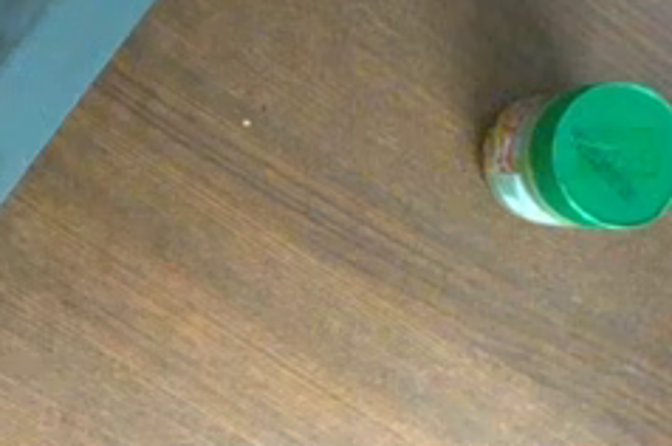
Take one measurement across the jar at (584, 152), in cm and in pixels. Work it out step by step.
Physical size ≈ 6.1 cm
Edges: (576, 91), (596, 228)
Apparent size = √((596 − 576)² + (228 − 91)²) = 138 px
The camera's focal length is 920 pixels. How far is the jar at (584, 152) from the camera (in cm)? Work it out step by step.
Distance from the camera = focal length × physical size ÷ apparent size = 920 × 6.1 ÷ 138 = 40.7 cm
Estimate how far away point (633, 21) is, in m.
0.505
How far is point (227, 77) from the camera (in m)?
0.467
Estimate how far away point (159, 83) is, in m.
0.462
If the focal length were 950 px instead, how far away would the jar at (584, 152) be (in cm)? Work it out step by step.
Distance from the camera = focal length × physical size ÷ apparent size = 950 × 6.1 ÷ 138 = 42.0 cm
